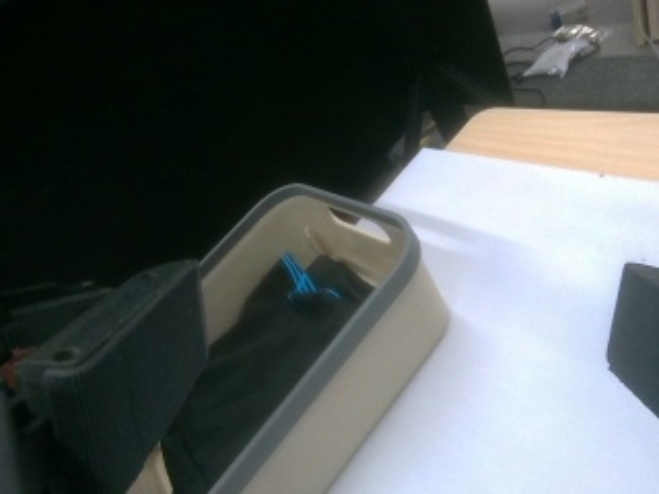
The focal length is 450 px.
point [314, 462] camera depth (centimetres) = 27.5
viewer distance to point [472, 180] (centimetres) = 41.7
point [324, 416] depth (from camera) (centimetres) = 26.6
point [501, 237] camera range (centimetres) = 35.3
